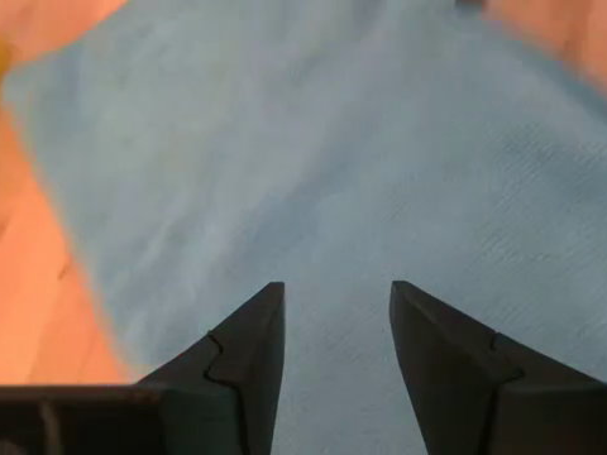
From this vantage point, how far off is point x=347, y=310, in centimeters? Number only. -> 14
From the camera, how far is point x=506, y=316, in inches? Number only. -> 5
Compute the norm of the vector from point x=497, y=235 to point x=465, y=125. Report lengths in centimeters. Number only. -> 4
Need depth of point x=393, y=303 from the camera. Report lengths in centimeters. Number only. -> 10
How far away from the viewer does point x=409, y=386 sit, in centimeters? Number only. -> 9
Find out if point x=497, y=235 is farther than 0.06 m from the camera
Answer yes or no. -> Yes.
